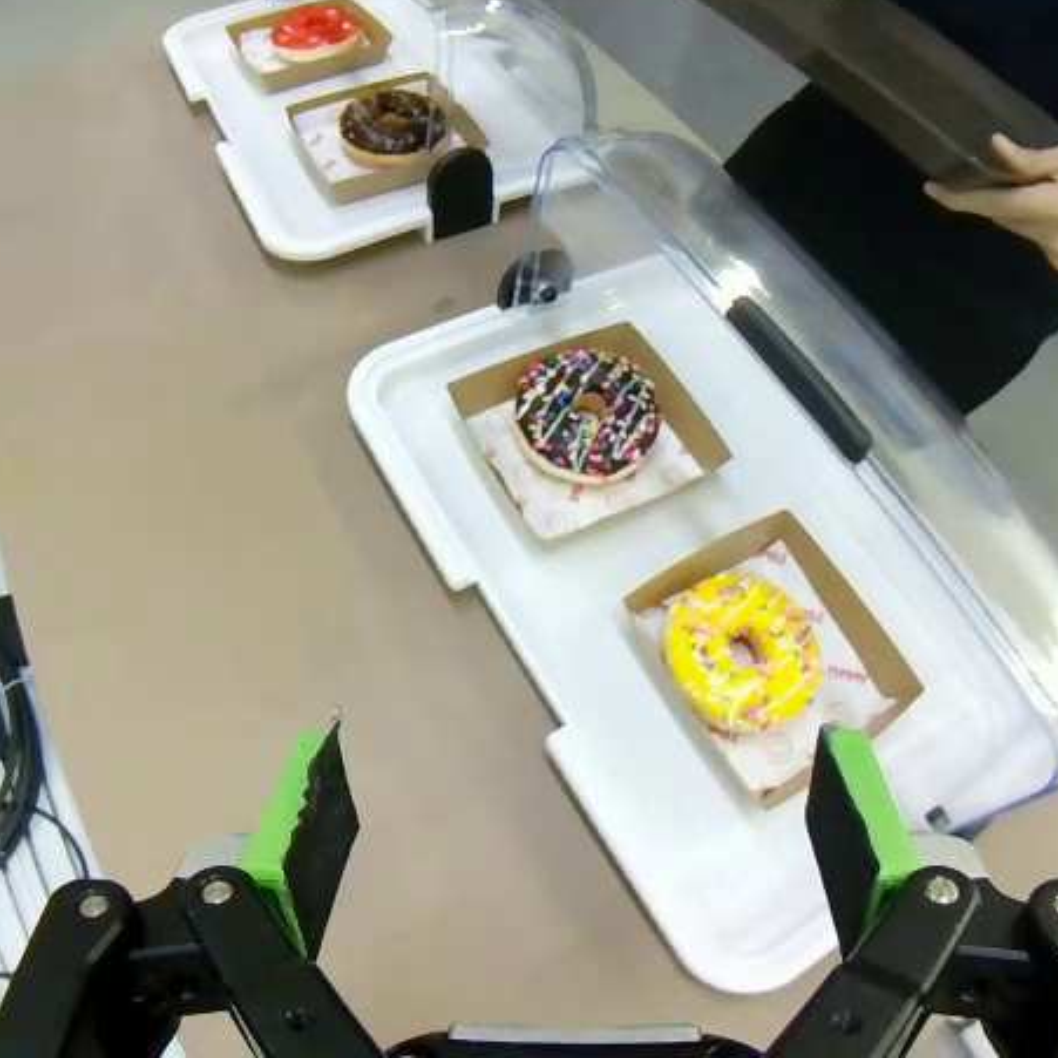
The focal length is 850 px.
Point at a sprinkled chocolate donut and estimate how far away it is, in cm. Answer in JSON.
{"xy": [589, 411], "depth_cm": 53.7}
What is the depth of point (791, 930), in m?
0.404
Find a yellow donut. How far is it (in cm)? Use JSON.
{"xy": [740, 695], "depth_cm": 44.1}
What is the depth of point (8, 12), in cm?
235.7
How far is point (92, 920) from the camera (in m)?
0.081
